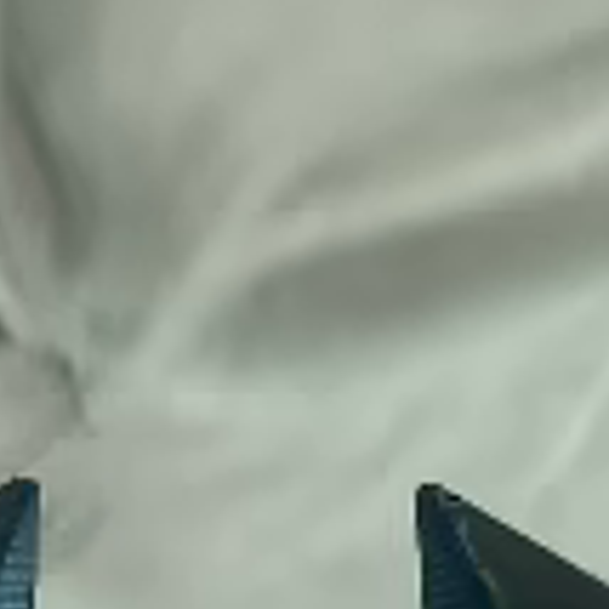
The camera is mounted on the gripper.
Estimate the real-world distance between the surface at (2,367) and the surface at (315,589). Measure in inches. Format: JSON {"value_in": 4.1}
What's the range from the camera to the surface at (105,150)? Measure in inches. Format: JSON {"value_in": 7.7}
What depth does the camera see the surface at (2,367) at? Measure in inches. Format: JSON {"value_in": 8.4}
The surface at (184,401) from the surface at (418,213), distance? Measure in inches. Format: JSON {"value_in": 2.0}
